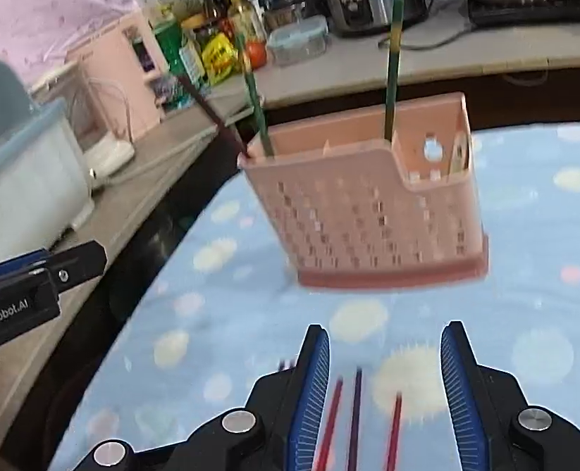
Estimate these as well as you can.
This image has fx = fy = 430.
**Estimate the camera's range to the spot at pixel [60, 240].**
61.7 cm.

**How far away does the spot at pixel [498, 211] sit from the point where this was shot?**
40.2 cm.

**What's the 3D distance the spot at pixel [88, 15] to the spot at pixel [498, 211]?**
102.3 cm.

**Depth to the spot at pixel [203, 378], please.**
39.2 cm.

